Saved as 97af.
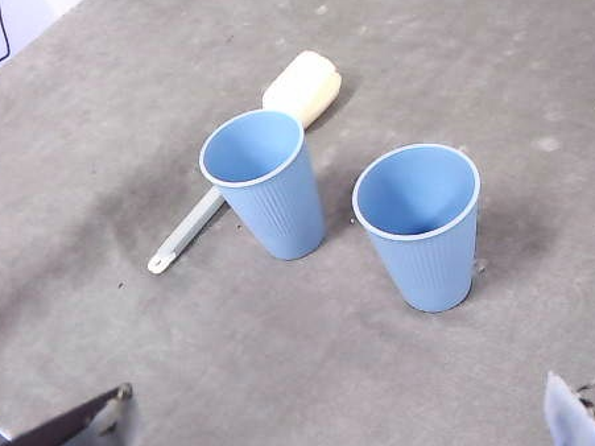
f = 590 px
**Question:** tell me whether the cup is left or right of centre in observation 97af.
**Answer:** Right

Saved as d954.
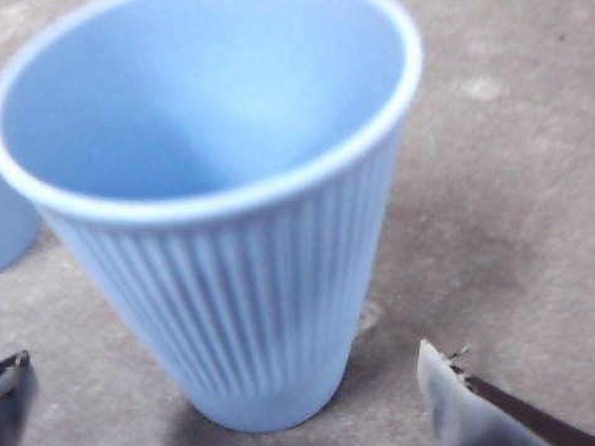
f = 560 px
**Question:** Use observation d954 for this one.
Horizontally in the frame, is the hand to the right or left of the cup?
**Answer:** Right

